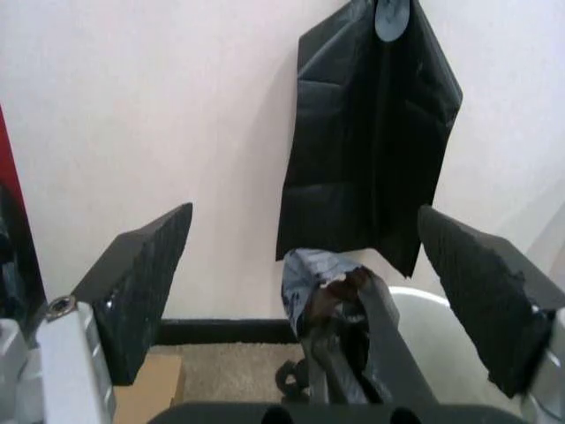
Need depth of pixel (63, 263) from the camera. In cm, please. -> Looks like 55.1 centimetres.
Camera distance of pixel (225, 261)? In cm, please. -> Estimated at 59.6 centimetres.
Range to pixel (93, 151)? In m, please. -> The depth is 0.490 metres.
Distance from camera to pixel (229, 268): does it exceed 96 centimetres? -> No.
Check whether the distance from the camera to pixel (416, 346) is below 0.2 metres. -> No.
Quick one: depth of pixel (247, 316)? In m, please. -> 0.652 metres from the camera.
